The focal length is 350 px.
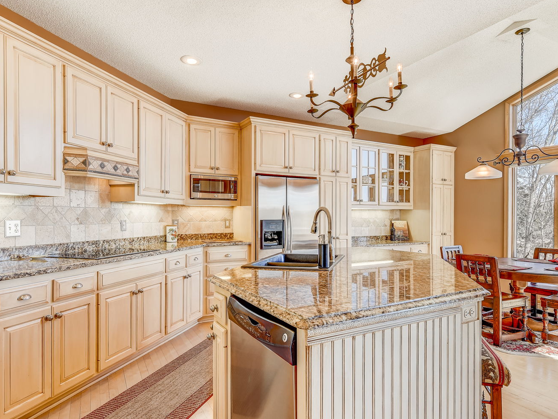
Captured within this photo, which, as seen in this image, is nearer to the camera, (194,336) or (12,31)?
(12,31)

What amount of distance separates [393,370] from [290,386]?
374 millimetres

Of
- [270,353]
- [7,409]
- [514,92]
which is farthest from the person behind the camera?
[514,92]

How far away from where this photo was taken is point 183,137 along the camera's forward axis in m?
4.06

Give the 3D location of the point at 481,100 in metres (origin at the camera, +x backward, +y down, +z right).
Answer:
(-5.17, -1.57, 2.95)

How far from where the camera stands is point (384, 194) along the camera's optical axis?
5715 millimetres

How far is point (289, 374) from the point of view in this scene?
118 cm

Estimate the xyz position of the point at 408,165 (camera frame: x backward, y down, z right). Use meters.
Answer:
(-6.00, -0.72, 2.22)

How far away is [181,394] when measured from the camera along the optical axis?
2.40 m

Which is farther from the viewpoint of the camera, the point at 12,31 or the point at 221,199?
the point at 221,199

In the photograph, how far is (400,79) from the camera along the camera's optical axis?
2.17 meters

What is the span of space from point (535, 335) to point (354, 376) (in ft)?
11.2

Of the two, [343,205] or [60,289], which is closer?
[60,289]

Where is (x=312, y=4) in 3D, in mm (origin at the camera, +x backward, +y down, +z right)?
(-2515, -1415, 238)

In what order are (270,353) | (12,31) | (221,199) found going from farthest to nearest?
1. (221,199)
2. (12,31)
3. (270,353)

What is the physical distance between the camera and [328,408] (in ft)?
3.63

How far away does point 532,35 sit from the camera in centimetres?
397

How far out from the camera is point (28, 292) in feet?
6.54

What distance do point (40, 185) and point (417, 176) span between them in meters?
5.32

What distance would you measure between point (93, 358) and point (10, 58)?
2020mm

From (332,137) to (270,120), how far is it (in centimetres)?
98

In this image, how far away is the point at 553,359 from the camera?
298 cm

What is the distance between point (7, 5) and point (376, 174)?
186 inches
